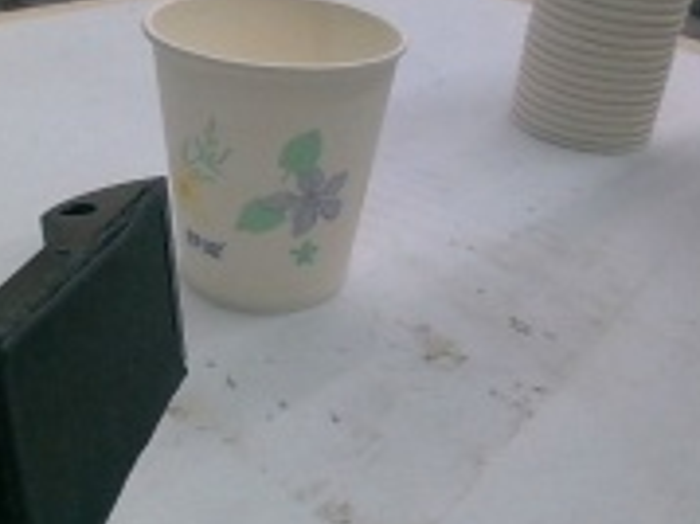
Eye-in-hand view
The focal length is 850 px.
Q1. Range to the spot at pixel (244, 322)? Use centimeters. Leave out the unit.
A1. 25.7

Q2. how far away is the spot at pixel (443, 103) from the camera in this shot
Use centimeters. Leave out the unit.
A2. 42.8

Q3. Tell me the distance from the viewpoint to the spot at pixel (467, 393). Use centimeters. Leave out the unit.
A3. 23.7

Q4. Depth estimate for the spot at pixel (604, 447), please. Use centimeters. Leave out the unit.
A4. 22.2

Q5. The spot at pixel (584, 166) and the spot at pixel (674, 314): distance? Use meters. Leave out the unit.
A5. 0.116

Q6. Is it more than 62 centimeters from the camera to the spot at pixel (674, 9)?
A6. No

